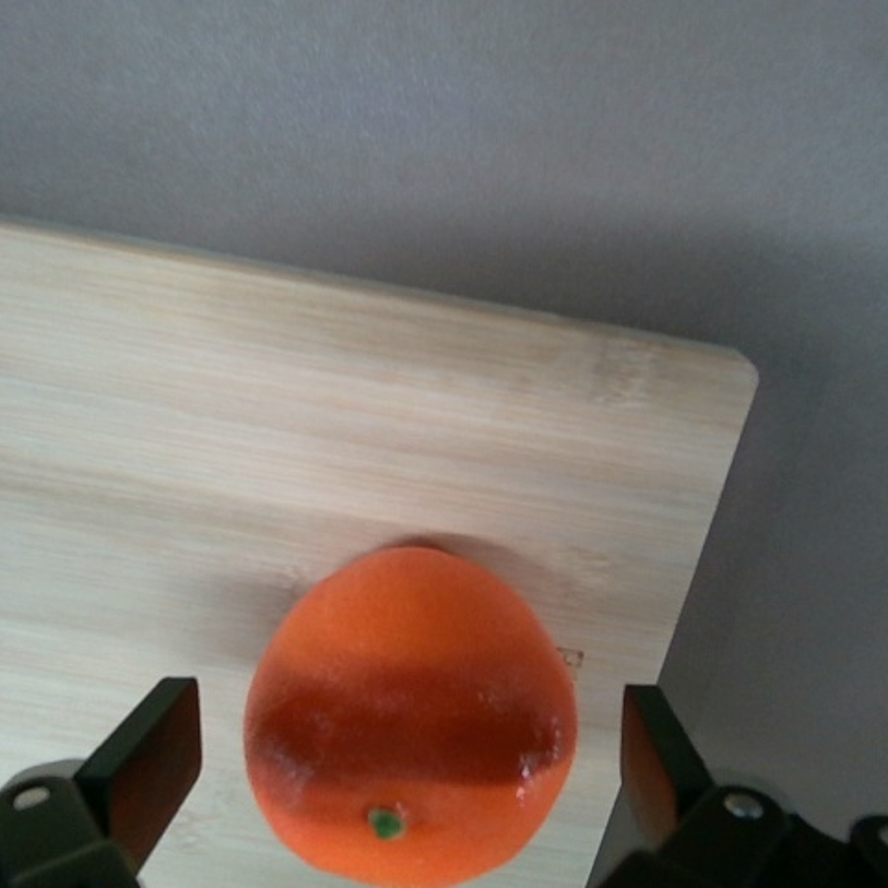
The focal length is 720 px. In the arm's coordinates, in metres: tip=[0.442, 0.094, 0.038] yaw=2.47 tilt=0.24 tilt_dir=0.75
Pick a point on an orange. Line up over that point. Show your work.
Orange: at (411, 722)
Where the gripper would land: (412, 723)
Offset right in the picture ~ 0.002 m
Offset up in the picture ~ 0.015 m
Picture right, in the arm's axes = (cos(yaw), sin(yaw)) = (cos(2.47), sin(2.47)) = (-0.783, 0.622)
Picture up, in the arm's axes = (-sin(yaw), cos(yaw)) = (-0.622, -0.783)
Move = offset right * picture right + offset up * picture up = 0.002 * (-0.783, 0.622) + 0.015 * (-0.622, -0.783) = (-0.011, -0.011) m
Target = tip + move = (0.442, 0.094) + (-0.011, -0.011) = (0.431, 0.083) m
Distance to move = sqrt((-0.011)**2 + (-0.011)**2) = 0.016 m
Lined up to begin with (within 0.02 m)? 0.016 < 0.02, so yes
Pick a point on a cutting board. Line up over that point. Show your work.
Cutting board: at (128, 443)
Where the gripper would land: (412, 723)
Offset right in the picture ~ -0.072 m
Offset up in the picture ~ 0.058 m
Picture right, in the arm's axes = (cos(yaw), sin(yaw)) = (cos(2.47), sin(2.47)) = (-0.783, 0.622)
Picture up, in the arm's axes = (-sin(yaw), cos(yaw)) = (-0.622, -0.783)
Move = offset right * picture right + offset up * picture up = -0.072 * (-0.783, 0.622) + 0.058 * (-0.622, -0.783) = (0.020, -0.090) m
Target = tip + move = (0.442, 0.094) + (0.020, -0.090) = (0.462, 0.004) m
Distance to move = sqrt(0.020**2 + (-0.090)**2) = 0.092 m
Lined up to begin with (within 0.02 m)? 0.092 >= 0.02, so no
